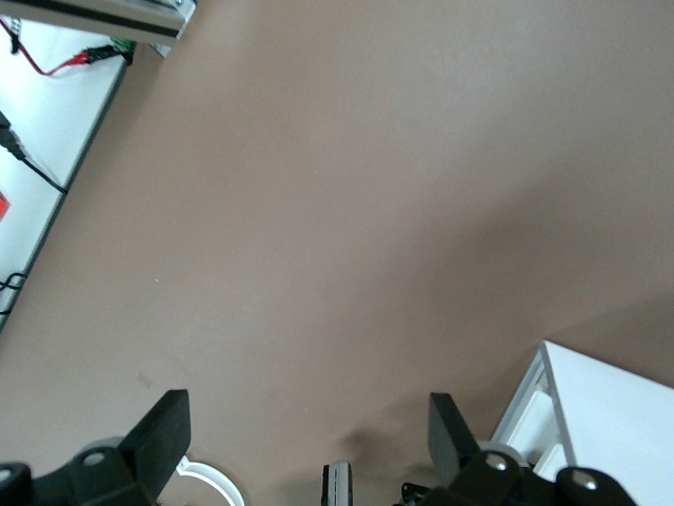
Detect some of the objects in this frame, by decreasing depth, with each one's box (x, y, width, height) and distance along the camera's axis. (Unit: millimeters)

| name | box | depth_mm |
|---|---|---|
| white curved plastic part | [176, 456, 68, 50] | 724 |
| black cable | [0, 112, 67, 83] | 623 |

